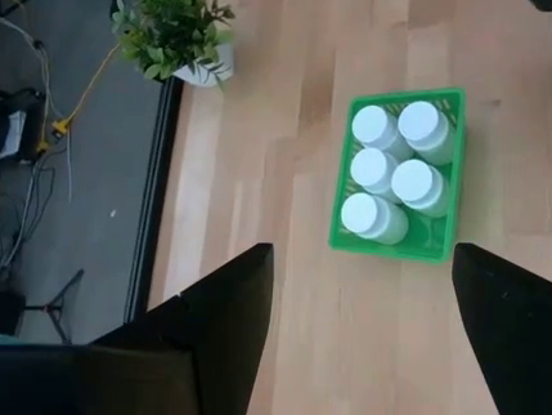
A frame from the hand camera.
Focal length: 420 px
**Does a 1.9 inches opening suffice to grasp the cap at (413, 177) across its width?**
yes

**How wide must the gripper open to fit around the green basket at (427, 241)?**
Approximately 5 inches.

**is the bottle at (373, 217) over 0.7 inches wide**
yes

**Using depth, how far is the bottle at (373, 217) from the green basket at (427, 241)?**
Roughly 3 inches.

